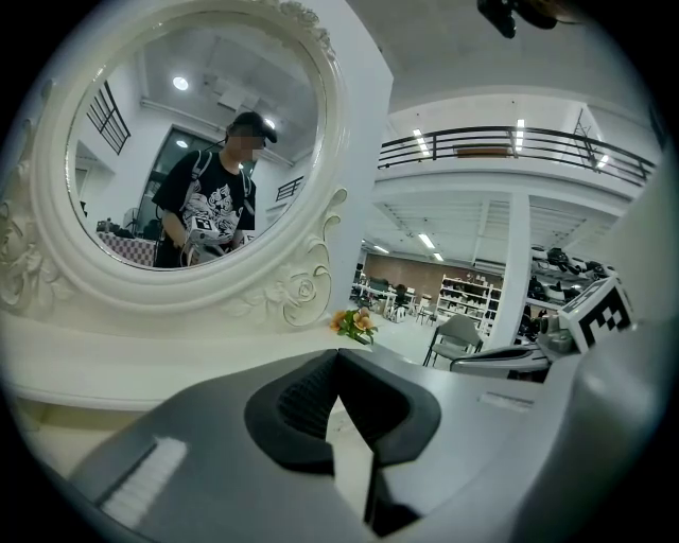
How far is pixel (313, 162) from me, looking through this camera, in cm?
28.4 cm.
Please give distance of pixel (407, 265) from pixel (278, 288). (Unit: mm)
5294 mm.
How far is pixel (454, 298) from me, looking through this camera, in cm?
475.8 cm.
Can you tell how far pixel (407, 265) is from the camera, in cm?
501.7 cm.
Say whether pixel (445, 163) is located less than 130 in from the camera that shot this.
Yes.
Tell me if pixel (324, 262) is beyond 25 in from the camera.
No.
